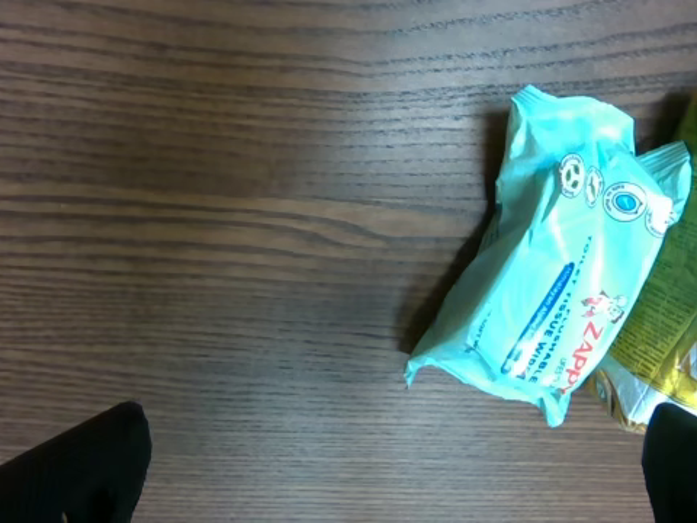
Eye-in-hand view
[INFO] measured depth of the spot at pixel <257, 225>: 18.9 cm
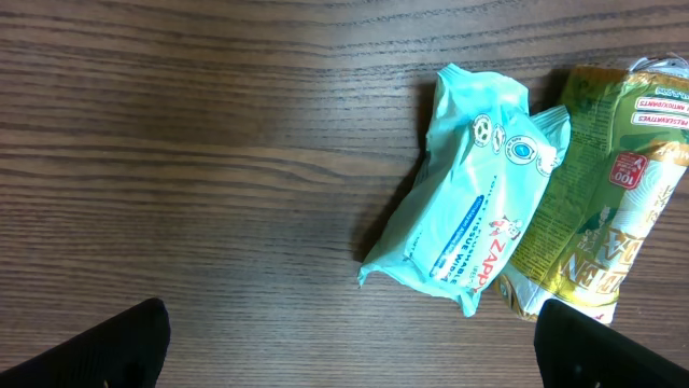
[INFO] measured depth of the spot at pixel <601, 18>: 18.0 cm
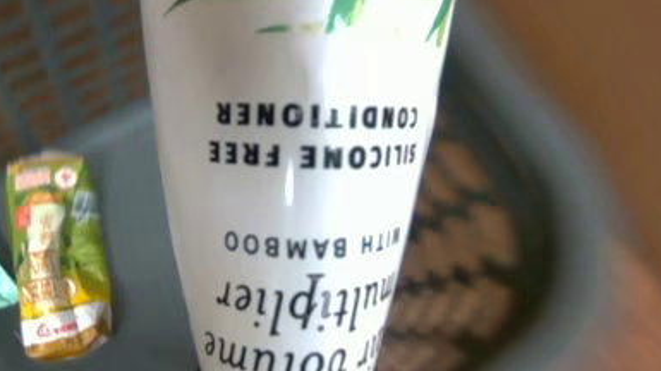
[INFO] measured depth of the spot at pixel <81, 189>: 38.9 cm
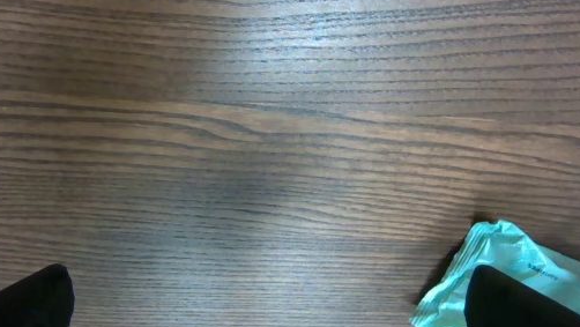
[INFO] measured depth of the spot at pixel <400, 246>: 22.8 cm
